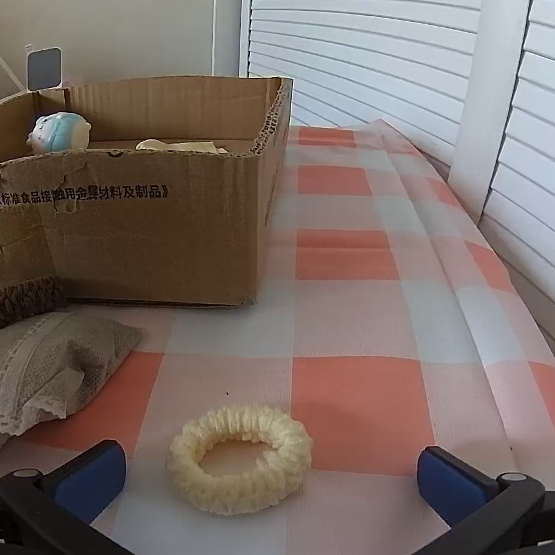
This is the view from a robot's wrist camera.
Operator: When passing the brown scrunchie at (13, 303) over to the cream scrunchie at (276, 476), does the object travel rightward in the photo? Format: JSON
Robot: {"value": "yes"}
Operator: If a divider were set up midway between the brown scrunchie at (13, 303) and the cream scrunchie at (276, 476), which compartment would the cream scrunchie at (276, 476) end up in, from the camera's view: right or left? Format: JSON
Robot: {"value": "right"}
